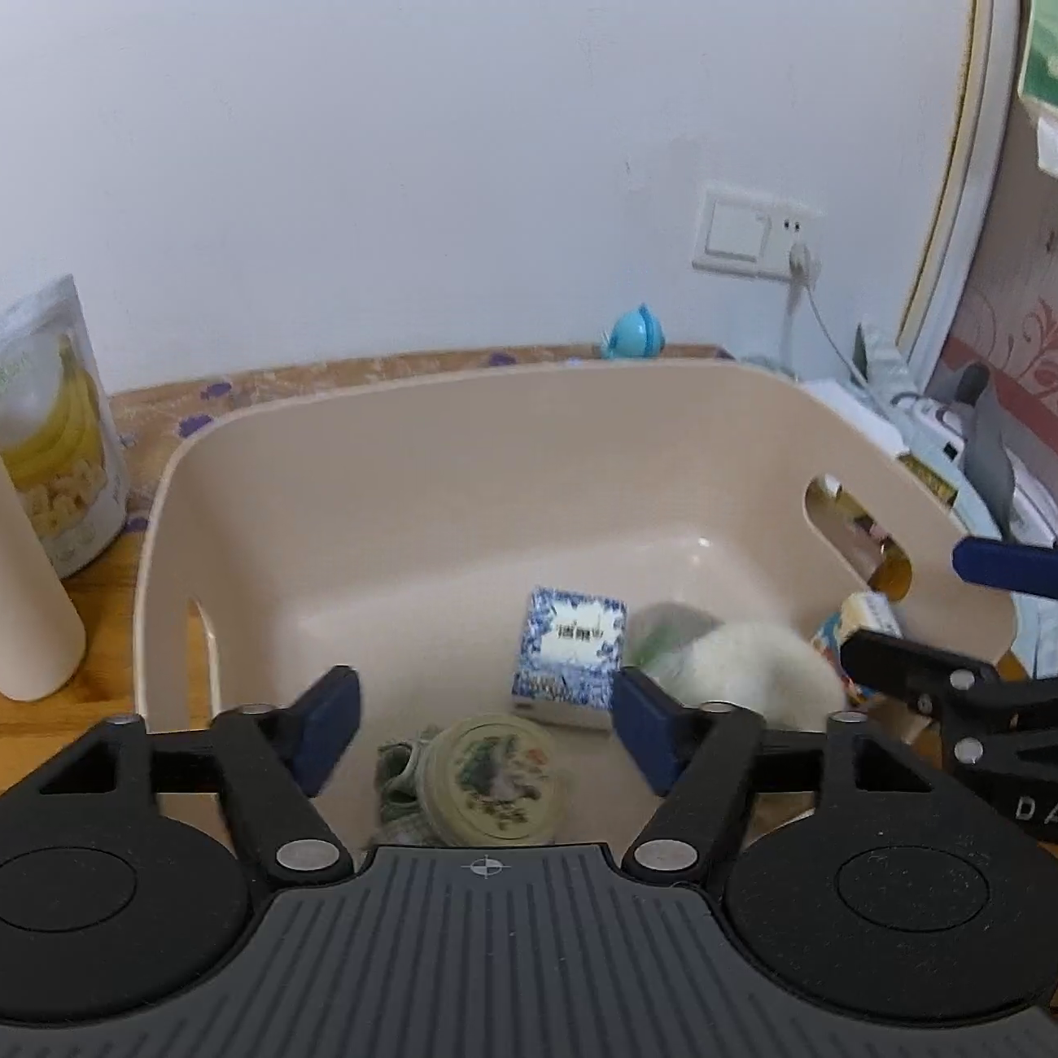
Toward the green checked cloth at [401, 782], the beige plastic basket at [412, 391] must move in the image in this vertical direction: down.
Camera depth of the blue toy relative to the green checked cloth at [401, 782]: farther.
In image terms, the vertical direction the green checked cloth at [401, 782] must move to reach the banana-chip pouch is up.
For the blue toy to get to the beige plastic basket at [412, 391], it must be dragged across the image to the left.
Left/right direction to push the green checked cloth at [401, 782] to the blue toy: right.
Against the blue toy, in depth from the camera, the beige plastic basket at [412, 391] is closer.
